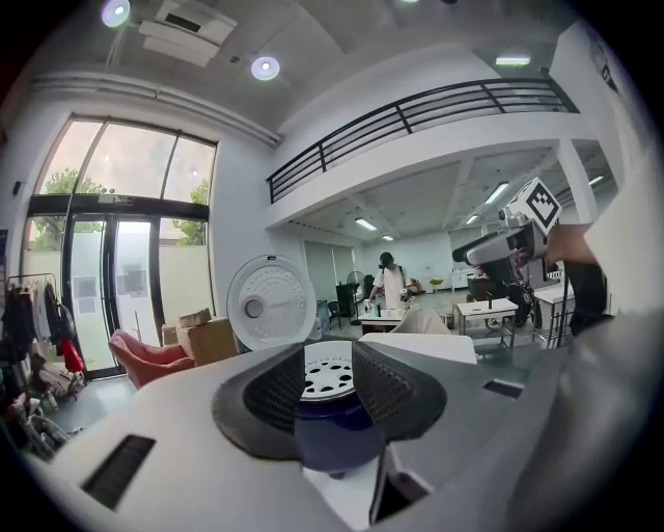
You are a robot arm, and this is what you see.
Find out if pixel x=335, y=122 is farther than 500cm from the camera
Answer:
no
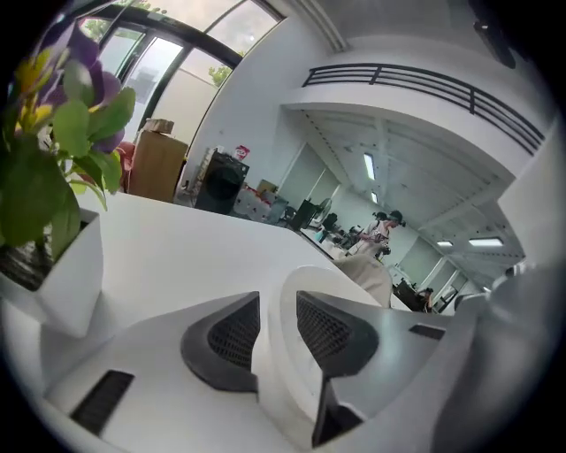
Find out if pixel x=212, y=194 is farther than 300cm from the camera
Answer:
no
